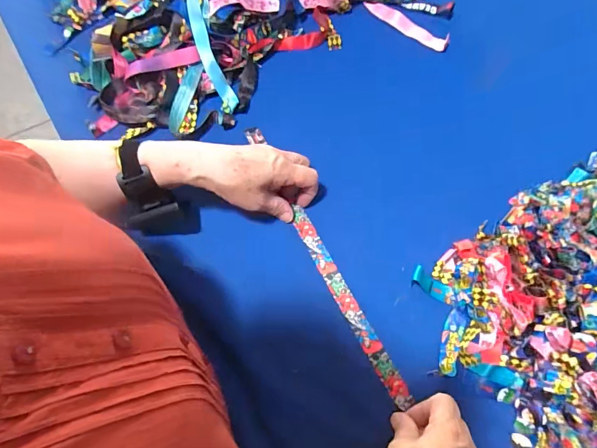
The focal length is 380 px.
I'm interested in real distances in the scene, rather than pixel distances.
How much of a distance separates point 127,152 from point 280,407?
321 millimetres

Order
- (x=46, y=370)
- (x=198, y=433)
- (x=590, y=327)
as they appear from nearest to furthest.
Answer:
(x=46, y=370) → (x=198, y=433) → (x=590, y=327)

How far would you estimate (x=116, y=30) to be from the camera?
58.9cm

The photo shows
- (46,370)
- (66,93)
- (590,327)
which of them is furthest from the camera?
(66,93)

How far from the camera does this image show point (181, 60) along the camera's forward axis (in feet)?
1.837

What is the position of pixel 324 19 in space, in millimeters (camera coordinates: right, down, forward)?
(43, -337, 632)

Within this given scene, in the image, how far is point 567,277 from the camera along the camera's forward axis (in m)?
0.416

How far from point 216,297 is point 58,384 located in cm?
25.3

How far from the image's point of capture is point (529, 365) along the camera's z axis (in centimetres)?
41.6

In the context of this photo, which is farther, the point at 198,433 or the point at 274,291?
the point at 274,291

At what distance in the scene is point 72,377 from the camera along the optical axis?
214 mm

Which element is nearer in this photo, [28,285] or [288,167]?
[28,285]

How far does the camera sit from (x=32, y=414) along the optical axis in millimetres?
186

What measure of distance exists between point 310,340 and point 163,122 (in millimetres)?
364

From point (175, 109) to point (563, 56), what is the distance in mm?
744

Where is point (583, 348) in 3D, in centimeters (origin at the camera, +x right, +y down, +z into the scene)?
(28.8, 12.6, 38.8)

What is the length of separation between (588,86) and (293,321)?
0.761 m

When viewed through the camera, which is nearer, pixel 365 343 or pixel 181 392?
pixel 181 392

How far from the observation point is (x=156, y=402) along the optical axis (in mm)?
233

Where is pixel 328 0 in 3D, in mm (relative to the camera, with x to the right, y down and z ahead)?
(48, -365, 625)

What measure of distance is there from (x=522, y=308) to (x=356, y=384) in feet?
0.645

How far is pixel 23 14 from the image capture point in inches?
26.78

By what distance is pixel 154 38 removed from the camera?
0.580 metres
